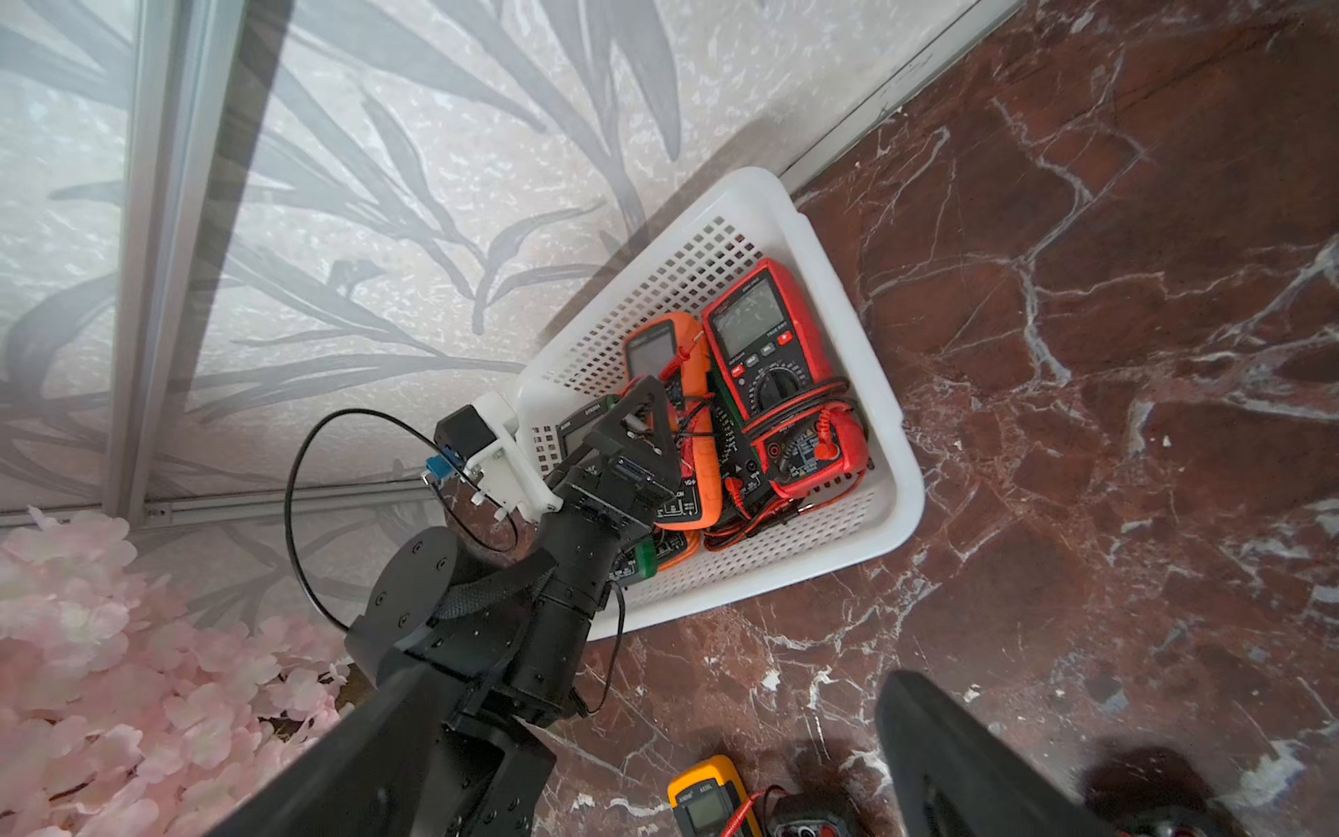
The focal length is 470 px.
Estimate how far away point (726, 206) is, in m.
0.357
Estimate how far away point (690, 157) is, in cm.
40.5
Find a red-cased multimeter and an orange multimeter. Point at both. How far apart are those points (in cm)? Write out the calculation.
Red-cased multimeter: pixel (802, 428), depth ~ 34.9 cm
Orange multimeter: pixel (667, 353), depth ~ 40.8 cm
Offset across the image ~ 11.6 cm
Depth offset = 40.8 - 34.9 = 5.9 cm
Distance = sqrt(offset across the image**2 + depth offset**2) = sqrt(11.6**2 + 5.9**2) = 13.0 cm
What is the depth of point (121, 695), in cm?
36.6
